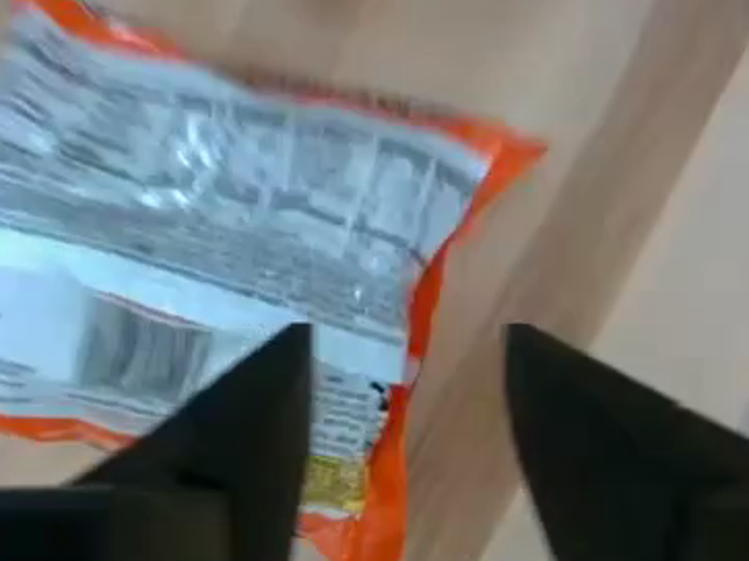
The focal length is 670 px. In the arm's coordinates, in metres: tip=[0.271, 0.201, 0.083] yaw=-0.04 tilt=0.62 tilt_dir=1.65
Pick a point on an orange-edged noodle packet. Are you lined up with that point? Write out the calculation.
Orange-edged noodle packet: at (199, 254)
Where the gripper would land if it went straight down: (409, 380)
Offset right in the image ≈ -0.052 m
Offset up in the image ≈ 0.031 m
Image right, in the arm's axes = (cos(yaw), sin(yaw)) = (cos(-0.04), sin(-0.04)) = (0.999, -0.040)
Image up, in the arm's axes = (-sin(yaw), cos(yaw)) = (0.040, 0.999)
Move = offset right × image right + offset up × image up = -0.052 × (0.999, -0.040) + 0.031 × (0.040, 0.999) = (-0.051, 0.033) m
Goal = tip + move = (0.271, 0.201) + (-0.051, 0.033) = (0.220, 0.234) m
Length of the move = √((-0.051)² + 0.033²) = 0.061 m
Lined up (within 0.02 m)? 0.061 ≥ 0.02, so no
